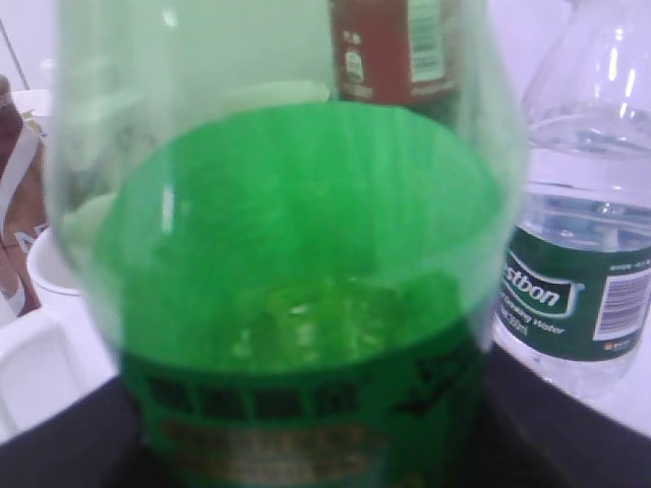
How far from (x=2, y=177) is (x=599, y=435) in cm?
21.6

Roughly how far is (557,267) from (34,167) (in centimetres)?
20.5

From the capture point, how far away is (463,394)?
0.078 m

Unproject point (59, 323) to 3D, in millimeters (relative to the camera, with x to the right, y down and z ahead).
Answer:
(-84, 31, 157)

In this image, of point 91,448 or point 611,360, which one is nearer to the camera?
point 91,448

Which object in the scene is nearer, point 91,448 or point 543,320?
point 91,448

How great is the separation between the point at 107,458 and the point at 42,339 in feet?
0.371

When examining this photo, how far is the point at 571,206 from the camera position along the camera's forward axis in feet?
0.510

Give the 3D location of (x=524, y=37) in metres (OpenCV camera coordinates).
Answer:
(0.119, -0.115, 0.306)

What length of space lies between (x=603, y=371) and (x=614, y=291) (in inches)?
1.54

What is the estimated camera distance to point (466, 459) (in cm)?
7.6

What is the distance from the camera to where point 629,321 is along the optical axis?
169 mm

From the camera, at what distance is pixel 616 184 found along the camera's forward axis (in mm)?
149

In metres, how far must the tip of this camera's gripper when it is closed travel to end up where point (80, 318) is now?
0.086

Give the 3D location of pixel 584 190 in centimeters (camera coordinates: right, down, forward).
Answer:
(7.8, -1.1, 15.3)

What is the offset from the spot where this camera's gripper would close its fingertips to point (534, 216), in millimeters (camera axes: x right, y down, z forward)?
(69, -29, 43)

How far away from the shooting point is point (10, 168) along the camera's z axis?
200 millimetres

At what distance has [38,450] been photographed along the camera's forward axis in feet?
0.206

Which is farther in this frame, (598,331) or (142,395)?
(598,331)

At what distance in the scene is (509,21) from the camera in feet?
1.002

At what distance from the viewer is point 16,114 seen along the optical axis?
201 mm

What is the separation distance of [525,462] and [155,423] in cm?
4.8

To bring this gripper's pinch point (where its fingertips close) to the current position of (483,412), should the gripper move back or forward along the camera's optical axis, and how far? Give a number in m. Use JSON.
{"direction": "back", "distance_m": 0.050}

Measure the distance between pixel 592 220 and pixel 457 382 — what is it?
3.84 inches

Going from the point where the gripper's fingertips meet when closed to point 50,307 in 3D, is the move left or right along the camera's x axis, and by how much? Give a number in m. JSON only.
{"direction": "left", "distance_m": 0.086}
